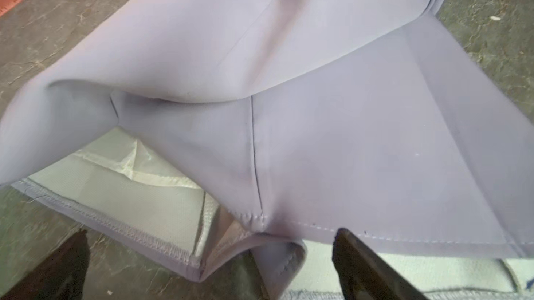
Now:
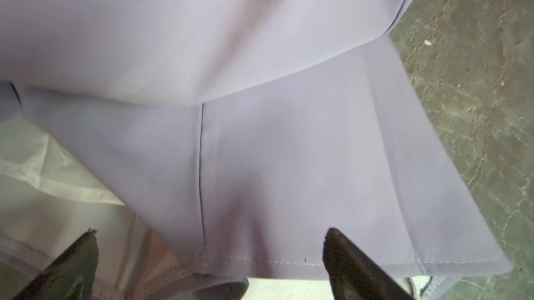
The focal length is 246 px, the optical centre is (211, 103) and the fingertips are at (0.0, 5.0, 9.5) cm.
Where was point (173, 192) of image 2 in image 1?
[232, 171]
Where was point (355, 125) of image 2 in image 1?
[409, 106]
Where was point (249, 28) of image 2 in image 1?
[282, 31]
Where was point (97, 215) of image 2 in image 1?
[175, 197]
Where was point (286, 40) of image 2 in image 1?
[319, 34]
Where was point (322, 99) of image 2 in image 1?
[368, 86]
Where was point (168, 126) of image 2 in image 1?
[225, 119]
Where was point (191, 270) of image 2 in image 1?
[252, 230]
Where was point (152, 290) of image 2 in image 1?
[221, 252]
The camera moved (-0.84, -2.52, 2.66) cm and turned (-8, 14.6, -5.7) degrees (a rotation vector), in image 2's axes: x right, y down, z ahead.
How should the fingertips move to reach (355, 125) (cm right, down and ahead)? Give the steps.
Same point in image 1: (409, 106)
Lens distortion: small
Corrected for the turn = (409, 106) rotated by (8, -14.6, 5.7) degrees = (323, 88)
Parallax in y = 88 − 125 = -37 px
Pixels from centre = 88 − 103 = -15 px
Depth = (focal length × move down − pixels from centre × move ahead) ÷ parallax = (246 × (-2.52) − (-15) × 2.66) ÷ (-37) = (-619.92 − (-39.9)) ÷ (-37) = -580.02 ÷ (-37) = 15.7 cm
Right of the camera = (x − centre x) × depth ÷ focal length = (355 − 211) × 15.7 ÷ 246 = 9.2 cm
Down from the camera = (y − centre y) × depth ÷ focal length = (125 − 103) × 15.7 ÷ 246 = 1.4 cm
From the fingertips = (right, down, depth) − fingertips = (9.2, 1.4, 15.7) − (0.0, 5.0, 9.5) = (9.2, -3.6, 6.2) cm
Is that point where the fingertips would close? no
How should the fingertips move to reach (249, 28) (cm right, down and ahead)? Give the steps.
Same point in image 1: (282, 31)
Lens distortion: small
Corrected for the turn = (282, 31) rotated by (8, -14.6, 5.7) degrees = (228, 0)
Parallax in y = 0 − 28 = -28 px
Pixels from centre = 0 − 103 = -103 px
Depth = (focal length × move down − pixels from centre × move ahead) ÷ parallax = (246 × (-2.52) − (-103) × 2.66) ÷ (-28) = (-619.92 − (-273.98)) ÷ (-28) = -345.94 ÷ (-28) = 12.4 cm
Right of the camera ≈ 1.9 cm
Down from the camera ≈ -3.6 cm
From the fingertips = (right, down, depth) − fingertips = (1.9, -3.6, 12.4) − (0.0, 5.0, 9.5) = (1.9, -8.6, 2.9) cm
Is that point where the fingertips would close? no
